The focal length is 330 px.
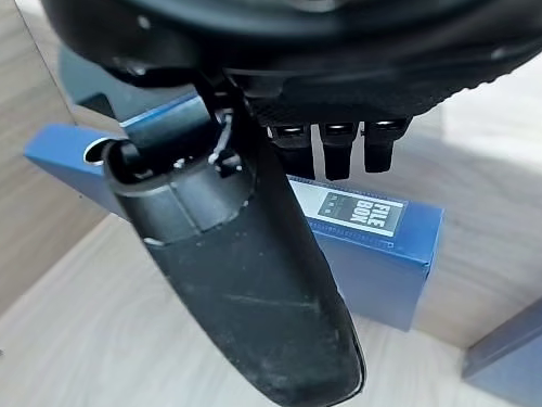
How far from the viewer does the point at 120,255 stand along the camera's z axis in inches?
17.58

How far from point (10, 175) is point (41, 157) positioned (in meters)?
0.202

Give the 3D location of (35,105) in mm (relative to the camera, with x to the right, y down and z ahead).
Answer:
(-241, -99, 365)

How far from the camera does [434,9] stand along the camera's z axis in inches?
1.65

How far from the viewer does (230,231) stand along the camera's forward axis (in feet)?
0.194

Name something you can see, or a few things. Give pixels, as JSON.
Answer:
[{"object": "blue folder", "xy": [382, 245]}]

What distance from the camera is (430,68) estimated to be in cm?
5.1

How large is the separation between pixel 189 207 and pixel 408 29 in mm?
42

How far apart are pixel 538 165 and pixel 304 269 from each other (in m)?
0.195

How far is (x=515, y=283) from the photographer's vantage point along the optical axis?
249 mm

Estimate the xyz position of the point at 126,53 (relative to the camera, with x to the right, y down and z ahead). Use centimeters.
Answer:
(-2.2, -2.3, 5.3)

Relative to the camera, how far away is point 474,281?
26.9 centimetres

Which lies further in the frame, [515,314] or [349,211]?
[515,314]

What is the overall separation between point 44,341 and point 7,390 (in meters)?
0.053

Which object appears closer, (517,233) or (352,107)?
(352,107)

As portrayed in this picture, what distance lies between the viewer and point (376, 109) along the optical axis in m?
0.073

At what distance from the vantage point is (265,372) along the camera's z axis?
0.077m

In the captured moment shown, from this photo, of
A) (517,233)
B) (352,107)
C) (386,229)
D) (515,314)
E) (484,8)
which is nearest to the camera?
(484,8)
